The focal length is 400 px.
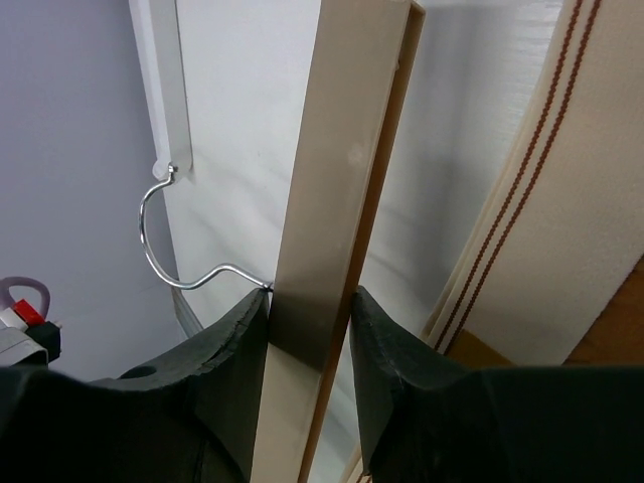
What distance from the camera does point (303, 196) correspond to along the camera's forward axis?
120mm

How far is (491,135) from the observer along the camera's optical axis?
0.11 m

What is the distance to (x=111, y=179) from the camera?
50.2 centimetres

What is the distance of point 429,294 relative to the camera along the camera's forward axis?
0.489 ft

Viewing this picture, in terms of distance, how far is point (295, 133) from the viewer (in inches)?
7.86

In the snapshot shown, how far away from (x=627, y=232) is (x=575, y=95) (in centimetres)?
3.4

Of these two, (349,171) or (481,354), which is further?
(481,354)

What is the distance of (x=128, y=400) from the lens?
4.4cm

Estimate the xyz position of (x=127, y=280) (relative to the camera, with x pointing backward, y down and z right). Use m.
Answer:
(-0.579, 0.052, -0.288)

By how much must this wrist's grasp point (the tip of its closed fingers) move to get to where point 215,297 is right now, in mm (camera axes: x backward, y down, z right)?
(-274, 37, -110)

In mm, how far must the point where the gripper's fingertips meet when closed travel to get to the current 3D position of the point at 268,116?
116

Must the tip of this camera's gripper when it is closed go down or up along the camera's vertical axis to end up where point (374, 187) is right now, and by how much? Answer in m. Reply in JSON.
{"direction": "up", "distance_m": 0.035}

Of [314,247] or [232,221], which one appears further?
[232,221]

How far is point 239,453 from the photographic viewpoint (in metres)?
0.10

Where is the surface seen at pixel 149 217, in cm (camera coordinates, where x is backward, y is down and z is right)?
(-55.5, -3.7, -24.4)

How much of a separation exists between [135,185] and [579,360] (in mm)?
535

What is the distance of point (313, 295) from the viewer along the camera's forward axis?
0.13 m

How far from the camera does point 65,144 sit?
1.495 feet

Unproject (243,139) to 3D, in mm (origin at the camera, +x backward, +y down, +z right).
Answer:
(-256, -68, -52)

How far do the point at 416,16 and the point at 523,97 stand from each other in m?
0.03

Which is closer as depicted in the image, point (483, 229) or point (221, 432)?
point (221, 432)

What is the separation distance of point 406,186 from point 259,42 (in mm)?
121

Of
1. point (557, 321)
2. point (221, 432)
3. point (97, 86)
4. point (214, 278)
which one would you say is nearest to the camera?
point (221, 432)

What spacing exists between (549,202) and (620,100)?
0.091 ft

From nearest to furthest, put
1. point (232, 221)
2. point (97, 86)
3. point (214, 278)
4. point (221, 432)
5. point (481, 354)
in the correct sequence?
point (221, 432) < point (481, 354) < point (232, 221) < point (214, 278) < point (97, 86)

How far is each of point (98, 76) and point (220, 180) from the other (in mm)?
256

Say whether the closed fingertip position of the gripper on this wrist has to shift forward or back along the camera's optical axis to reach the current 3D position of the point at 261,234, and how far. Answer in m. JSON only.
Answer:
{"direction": "forward", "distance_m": 0.123}
